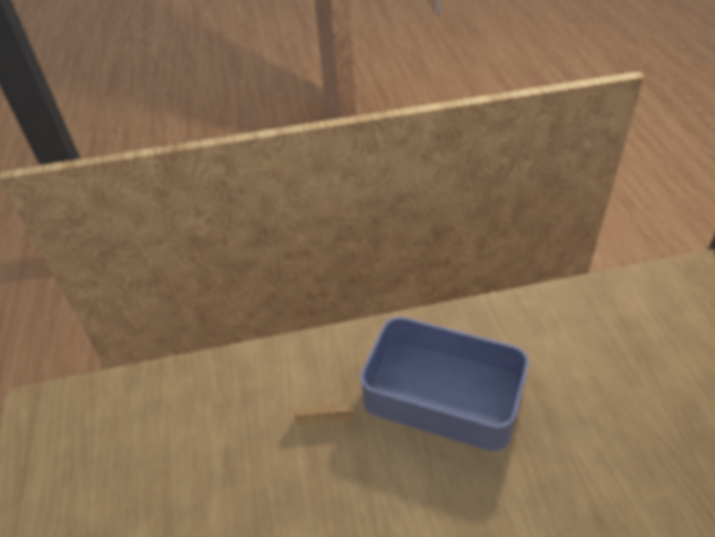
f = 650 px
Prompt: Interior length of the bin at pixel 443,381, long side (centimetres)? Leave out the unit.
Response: 20.5

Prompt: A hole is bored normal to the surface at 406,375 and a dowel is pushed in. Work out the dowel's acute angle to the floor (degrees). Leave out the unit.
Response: 90

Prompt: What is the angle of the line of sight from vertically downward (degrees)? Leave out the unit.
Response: 45

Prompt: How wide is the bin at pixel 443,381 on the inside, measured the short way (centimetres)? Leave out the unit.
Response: 12.9

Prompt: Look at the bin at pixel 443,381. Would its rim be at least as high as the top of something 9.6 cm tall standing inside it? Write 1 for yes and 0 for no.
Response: 0

